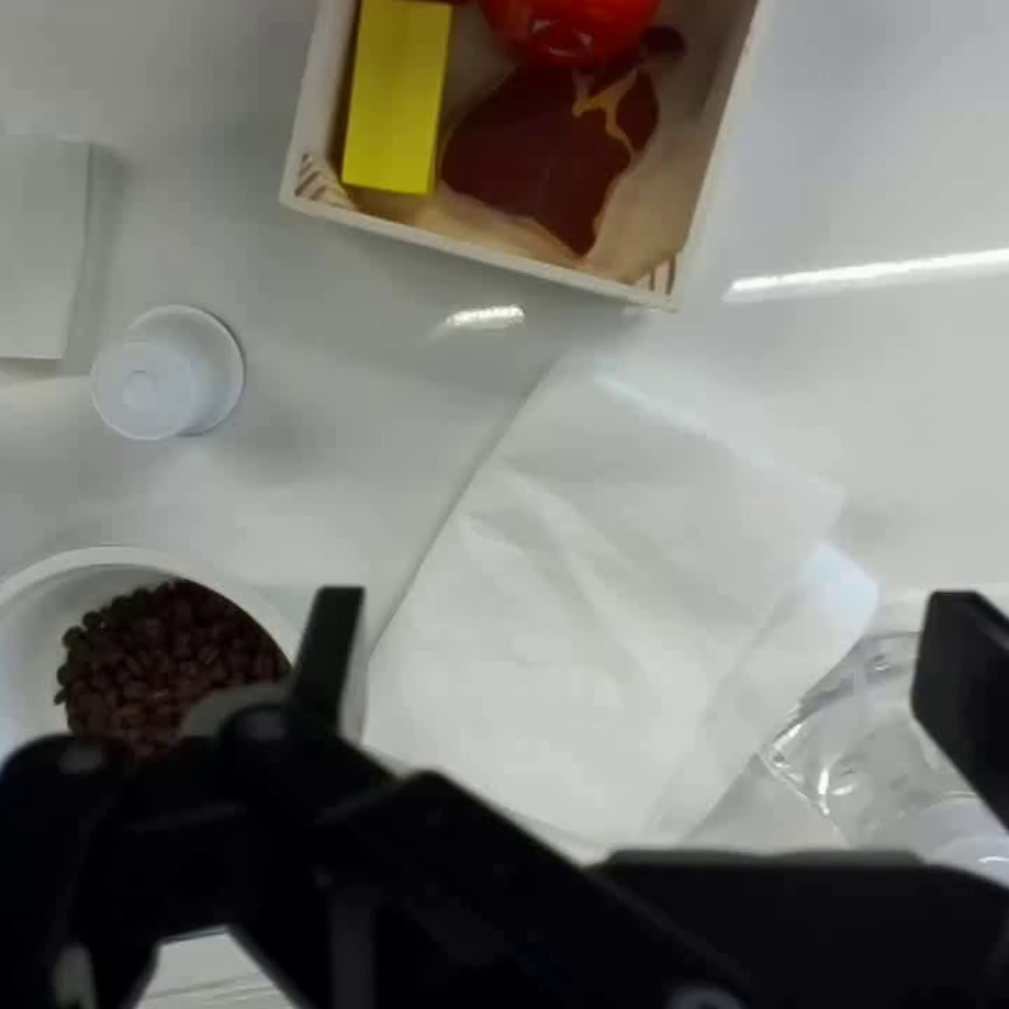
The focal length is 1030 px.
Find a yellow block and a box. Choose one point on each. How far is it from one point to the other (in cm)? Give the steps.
Yellow block: at (397, 95), depth: about 34.0 cm
Box: at (652, 222), depth: about 36.6 cm
Difference in the image plane: about 9.6 cm
Depth difference = 36.6 - 34.0 = 2.6 cm
Straight-line distance = sqrt(difference in the image plane^2 + depth difference^2) = sqrt(9.6^2 + 2.6^2) = 9.9 cm
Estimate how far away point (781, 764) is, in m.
0.416
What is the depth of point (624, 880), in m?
0.092
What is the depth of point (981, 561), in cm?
39.9
